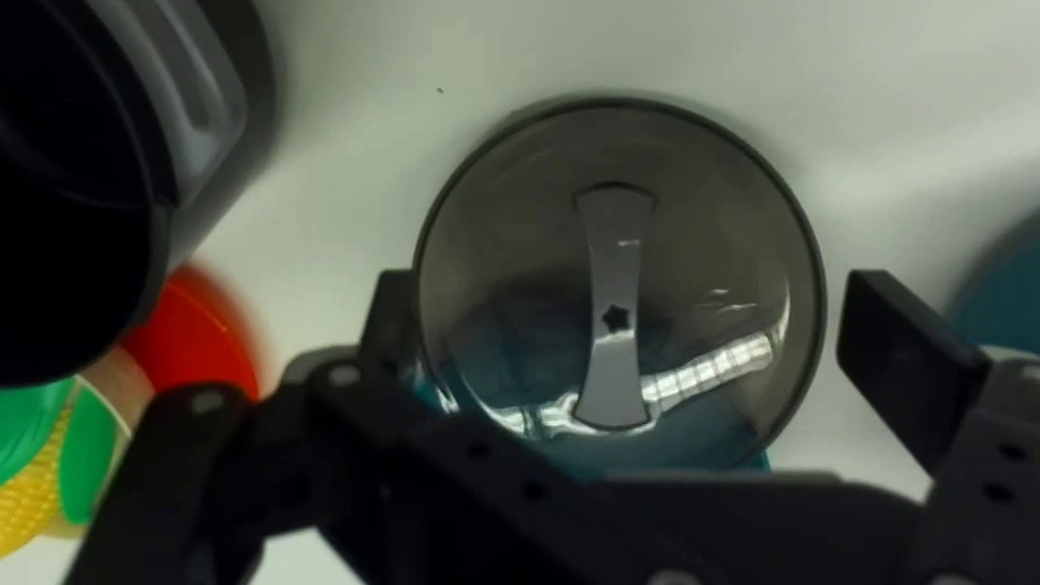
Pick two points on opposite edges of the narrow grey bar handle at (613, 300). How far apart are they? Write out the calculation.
Real span ≈ 7.2 cm
Opposite edges: (613, 428), (614, 185)
Span in pixels = √((614 − 613)² + (428 − 185)²) = 243 px
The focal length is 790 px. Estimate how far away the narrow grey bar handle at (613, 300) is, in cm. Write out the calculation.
Distance = focal length × real span ÷ span in pixels = 790 × 7.2 ÷ 243 = 23.4 cm
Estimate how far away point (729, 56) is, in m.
0.206
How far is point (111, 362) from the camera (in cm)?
24.6
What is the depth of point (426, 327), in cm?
24.5
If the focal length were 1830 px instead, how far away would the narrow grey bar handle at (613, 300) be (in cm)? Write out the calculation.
Distance = focal length × real span ÷ span in pixels = 1830 × 7.2 ÷ 243 = 54.2 cm
